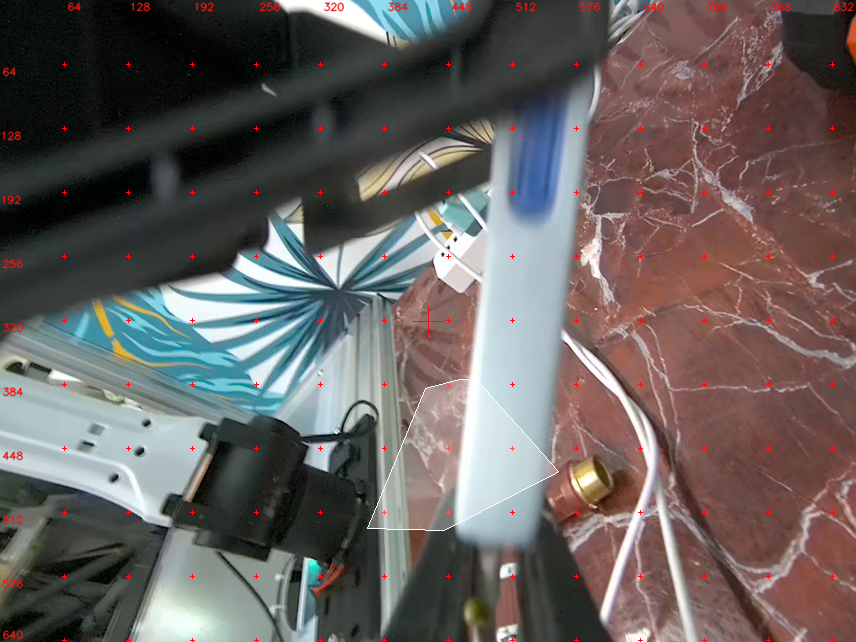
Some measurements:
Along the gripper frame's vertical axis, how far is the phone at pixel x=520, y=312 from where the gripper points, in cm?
5.9 up
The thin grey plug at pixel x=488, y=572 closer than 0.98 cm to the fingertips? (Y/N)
N
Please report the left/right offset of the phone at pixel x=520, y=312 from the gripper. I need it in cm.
0.3 to the right
